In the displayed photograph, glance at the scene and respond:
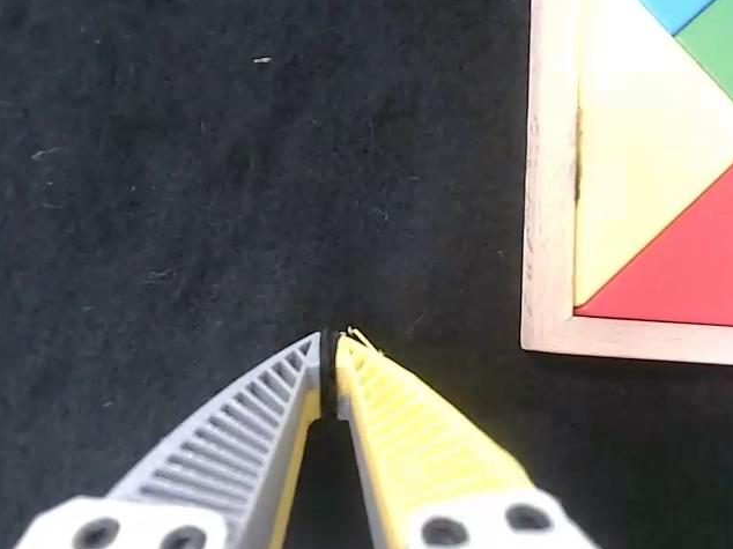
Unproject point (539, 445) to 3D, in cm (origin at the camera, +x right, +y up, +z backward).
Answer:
(4.5, -4.5, -14.0)

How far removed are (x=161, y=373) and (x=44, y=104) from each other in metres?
0.08

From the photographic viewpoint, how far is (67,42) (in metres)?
0.14

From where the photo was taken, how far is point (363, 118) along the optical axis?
5.65 inches

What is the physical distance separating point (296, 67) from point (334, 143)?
2.4 cm

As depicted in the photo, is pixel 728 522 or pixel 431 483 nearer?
pixel 431 483

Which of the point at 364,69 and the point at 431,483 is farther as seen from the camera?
the point at 364,69

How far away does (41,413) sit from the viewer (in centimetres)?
13.1

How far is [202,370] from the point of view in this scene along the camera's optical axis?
13.5cm

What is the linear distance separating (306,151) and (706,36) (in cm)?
11.8

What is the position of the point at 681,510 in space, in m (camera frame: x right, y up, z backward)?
(0.083, -0.062, -0.141)

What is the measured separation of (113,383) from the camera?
13.3 cm

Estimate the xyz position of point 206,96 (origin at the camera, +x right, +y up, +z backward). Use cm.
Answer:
(-4.3, 4.8, -14.1)

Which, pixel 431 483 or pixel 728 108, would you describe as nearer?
pixel 431 483

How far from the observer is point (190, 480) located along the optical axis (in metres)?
0.08

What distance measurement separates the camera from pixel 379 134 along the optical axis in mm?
143

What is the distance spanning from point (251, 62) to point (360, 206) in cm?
4.9

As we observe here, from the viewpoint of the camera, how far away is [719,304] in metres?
0.14

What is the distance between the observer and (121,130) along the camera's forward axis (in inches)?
5.46

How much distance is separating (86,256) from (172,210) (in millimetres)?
25

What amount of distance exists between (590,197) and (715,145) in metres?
0.04
